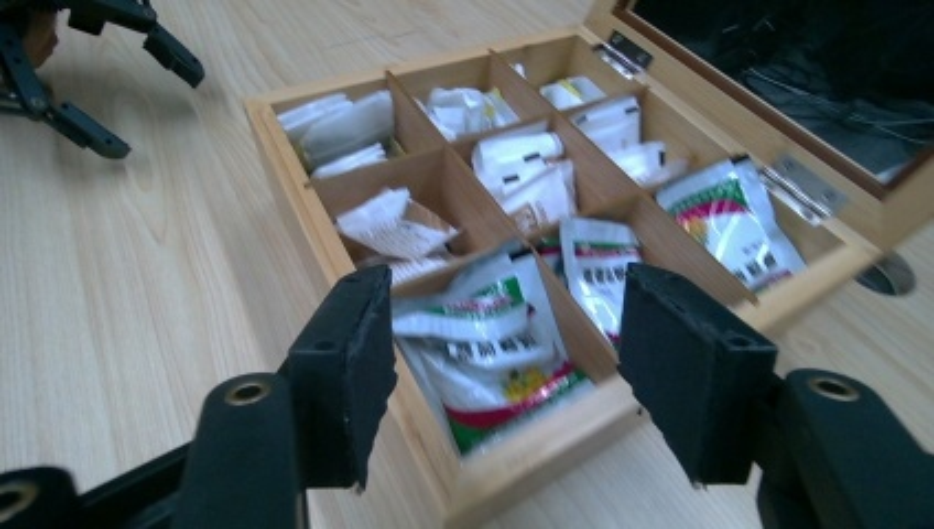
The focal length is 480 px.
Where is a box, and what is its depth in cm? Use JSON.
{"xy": [714, 124], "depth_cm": 27.0}
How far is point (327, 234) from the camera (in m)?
0.20
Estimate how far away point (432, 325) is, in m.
0.18
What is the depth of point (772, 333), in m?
0.24
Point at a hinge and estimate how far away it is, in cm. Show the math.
Position in the image: (798, 188)
Opposite edges: (789, 205), (812, 173)
Span in the image = √((812 − 789)² + (205 − 173)²) = 39 px
Physical span ≈ 2.0 cm
Distance from the camera = focal length × physical span ÷ span in the image = 480 × 2.0 ÷ 39 = 24.6 cm
